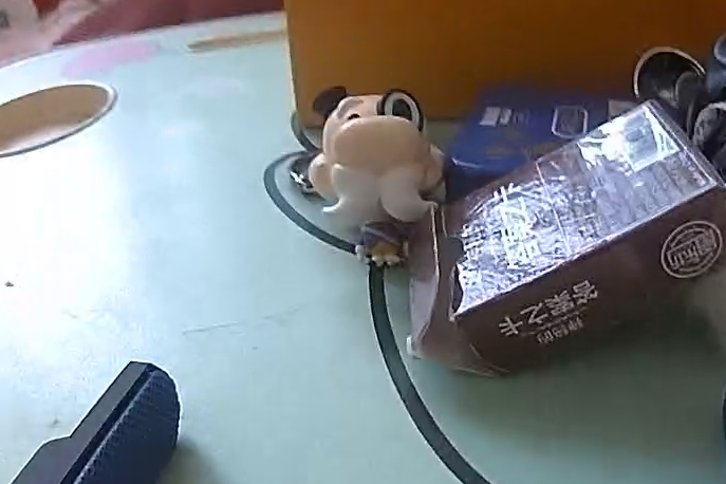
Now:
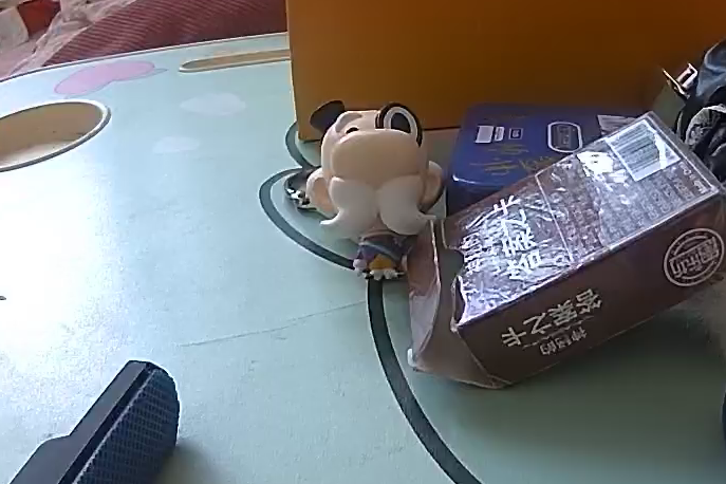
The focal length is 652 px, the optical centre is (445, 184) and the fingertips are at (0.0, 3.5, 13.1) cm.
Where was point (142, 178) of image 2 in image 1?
[149, 161]
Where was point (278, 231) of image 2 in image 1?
[282, 216]
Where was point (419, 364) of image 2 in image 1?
[417, 352]
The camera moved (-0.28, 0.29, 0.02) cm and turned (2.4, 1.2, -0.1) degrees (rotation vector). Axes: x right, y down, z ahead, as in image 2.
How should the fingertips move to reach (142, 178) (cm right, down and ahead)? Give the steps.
Match in image 1: (149, 161)
Lens distortion: too large to triangulate
Depth ~ 20.7 cm
Right of the camera ~ -10.5 cm
Down from the camera ~ -0.2 cm
From the fingertips = (right, down, depth) - fingertips = (-10.5, -0.2, 20.7) - (0.0, 3.5, 13.1) = (-10.5, -3.7, 7.6) cm
If I closed now, would that point be between the fingertips? no
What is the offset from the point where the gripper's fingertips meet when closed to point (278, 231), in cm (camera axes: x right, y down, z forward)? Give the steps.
Match in image 1: (282, 216)
Lens distortion: too large to triangulate
Depth ~ 17.8 cm
Right of the camera = (x - centre x) * depth / focal length = (278 - 445) * 17.8 / 652 = -4.6 cm
Down from the camera = (y - centre y) * depth / focal length = (231 - 184) * 17.8 / 652 = 1.3 cm
From the fingertips = (right, down, depth) - fingertips = (-4.6, 1.3, 17.8) - (0.0, 3.5, 13.1) = (-4.6, -2.2, 4.7) cm
If I closed now, would that point be between the fingertips? no
